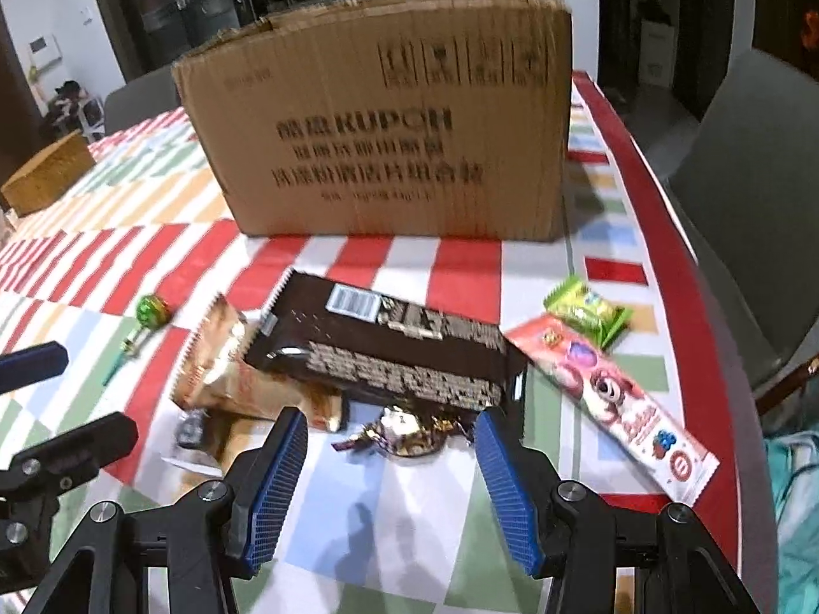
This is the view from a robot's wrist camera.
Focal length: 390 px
Suppose the camera faces due south. Is the dark chocolate packet at (x=383, y=349) on the west or east side of the green cracker packet at (x=574, y=303)?
=> east
To reach the green cracker packet at (x=574, y=303) from the image centre, should the gripper move towards or away from the image's left edge?
=> away from
If the green cracker packet at (x=574, y=303) rested centered on top of the dark chocolate packet at (x=383, y=349), would it hide the dark chocolate packet at (x=383, y=349) from a camera looking straight down?
=> no
